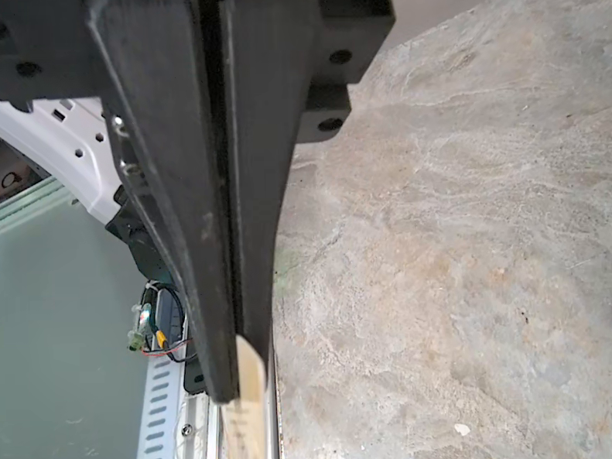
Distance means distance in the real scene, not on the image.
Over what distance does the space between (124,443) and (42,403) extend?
0.136m

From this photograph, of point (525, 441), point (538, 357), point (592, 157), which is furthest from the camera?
point (592, 157)

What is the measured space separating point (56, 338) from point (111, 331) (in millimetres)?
83

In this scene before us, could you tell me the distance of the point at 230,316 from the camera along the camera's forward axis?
4.10 inches

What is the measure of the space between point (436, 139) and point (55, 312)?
45.6 cm

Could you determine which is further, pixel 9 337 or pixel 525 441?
pixel 9 337

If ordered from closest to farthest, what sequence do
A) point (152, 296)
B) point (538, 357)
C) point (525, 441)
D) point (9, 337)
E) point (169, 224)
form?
point (169, 224), point (525, 441), point (538, 357), point (152, 296), point (9, 337)

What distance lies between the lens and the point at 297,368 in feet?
1.363

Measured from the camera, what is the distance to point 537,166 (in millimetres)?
438

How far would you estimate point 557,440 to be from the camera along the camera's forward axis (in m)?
0.315

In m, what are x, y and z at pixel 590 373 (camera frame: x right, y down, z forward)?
(0.170, 0.084, 0.331)

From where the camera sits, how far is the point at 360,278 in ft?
1.457

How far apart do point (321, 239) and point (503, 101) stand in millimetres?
197

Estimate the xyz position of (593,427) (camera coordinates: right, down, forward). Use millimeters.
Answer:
(163, 109, 312)

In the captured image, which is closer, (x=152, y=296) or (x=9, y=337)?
(x=152, y=296)

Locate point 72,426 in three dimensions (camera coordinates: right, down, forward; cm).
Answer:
(-22.7, 17.9, 46.9)

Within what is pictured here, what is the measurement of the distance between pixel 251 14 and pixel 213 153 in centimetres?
2.6

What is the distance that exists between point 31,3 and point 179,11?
0.028 metres

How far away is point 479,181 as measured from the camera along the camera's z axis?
1.490 ft

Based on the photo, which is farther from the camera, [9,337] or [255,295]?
[9,337]

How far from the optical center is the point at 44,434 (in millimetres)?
477

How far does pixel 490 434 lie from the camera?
0.330 metres

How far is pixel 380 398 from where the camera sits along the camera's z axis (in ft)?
1.223
